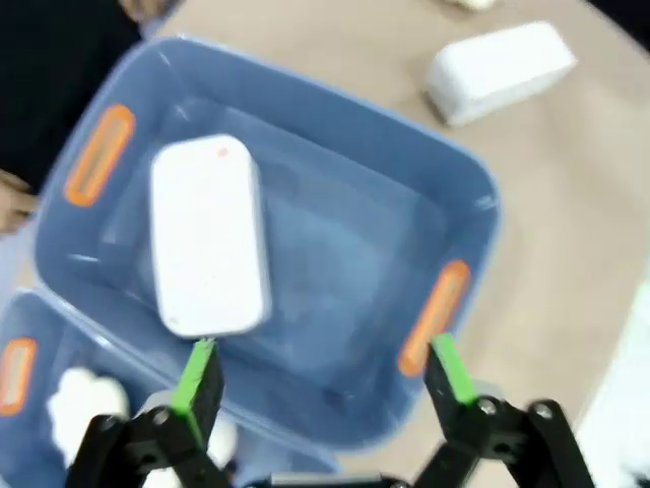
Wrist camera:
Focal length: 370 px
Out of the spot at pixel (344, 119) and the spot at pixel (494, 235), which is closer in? The spot at pixel (494, 235) is in front.
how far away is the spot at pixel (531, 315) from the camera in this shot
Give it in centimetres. Around 29.3 centimetres.
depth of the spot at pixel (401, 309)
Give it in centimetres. About 27.9 centimetres from the camera.
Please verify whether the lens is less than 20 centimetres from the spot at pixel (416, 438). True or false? False
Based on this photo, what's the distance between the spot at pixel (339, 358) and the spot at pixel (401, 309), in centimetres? Around 6.1 centimetres, point to point.
